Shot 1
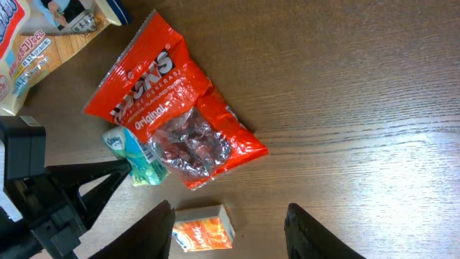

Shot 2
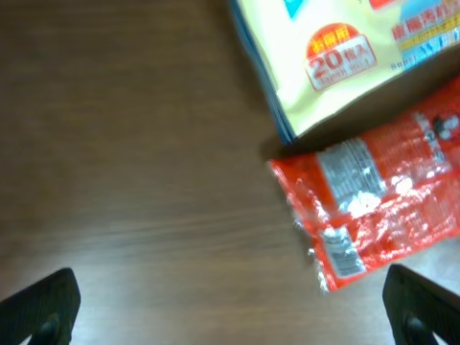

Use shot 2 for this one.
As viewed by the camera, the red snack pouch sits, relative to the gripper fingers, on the right.
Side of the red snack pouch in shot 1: left.
